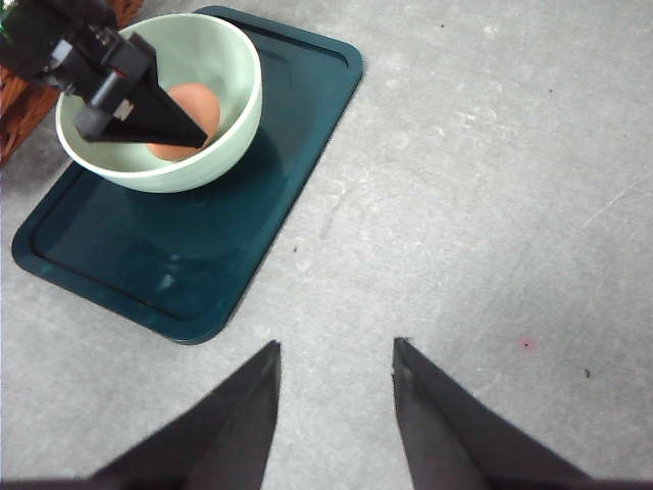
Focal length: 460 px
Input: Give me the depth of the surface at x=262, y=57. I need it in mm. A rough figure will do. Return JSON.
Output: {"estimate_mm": 385}
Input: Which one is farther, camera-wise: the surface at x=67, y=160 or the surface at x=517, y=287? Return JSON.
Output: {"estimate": "surface at x=67, y=160"}
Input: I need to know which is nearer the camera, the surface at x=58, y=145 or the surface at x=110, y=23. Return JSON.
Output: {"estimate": "surface at x=110, y=23"}
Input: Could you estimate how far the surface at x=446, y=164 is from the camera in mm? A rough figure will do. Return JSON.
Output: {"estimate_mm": 340}
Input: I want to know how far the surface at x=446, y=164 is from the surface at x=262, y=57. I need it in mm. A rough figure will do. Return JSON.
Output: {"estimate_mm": 178}
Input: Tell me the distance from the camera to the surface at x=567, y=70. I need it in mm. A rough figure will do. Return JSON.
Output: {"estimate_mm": 373}
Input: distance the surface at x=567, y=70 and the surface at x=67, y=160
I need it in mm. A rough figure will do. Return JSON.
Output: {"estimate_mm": 397}
